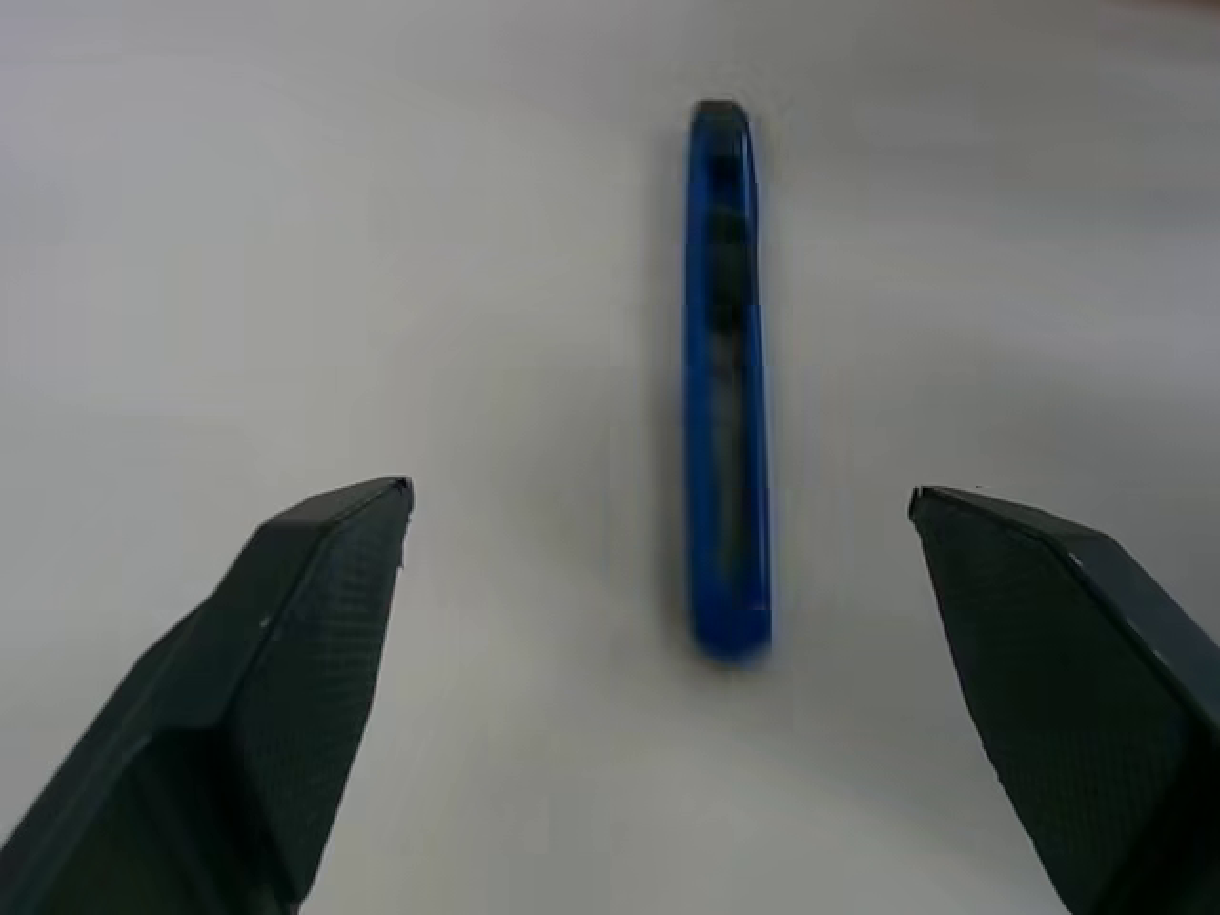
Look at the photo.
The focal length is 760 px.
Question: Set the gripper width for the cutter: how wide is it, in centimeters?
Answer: about 1.7 cm

